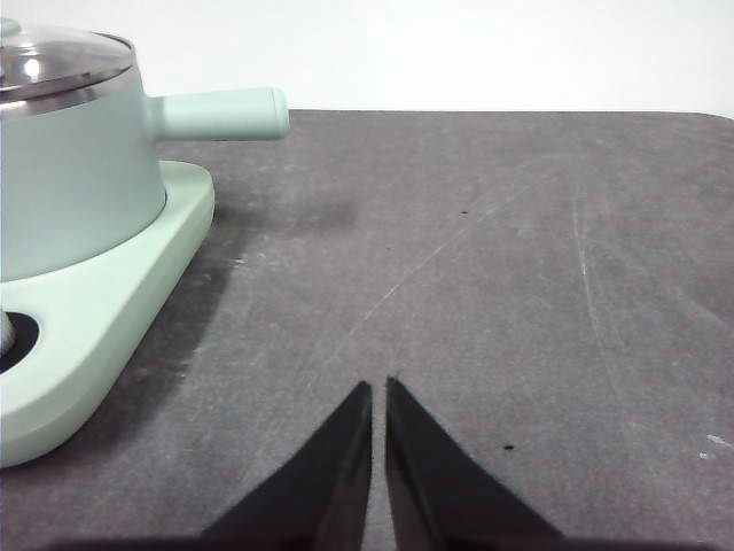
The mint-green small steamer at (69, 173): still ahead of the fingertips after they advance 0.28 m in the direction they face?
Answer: no
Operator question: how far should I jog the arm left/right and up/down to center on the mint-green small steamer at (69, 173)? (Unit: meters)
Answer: left by 0.152, up by 0.025
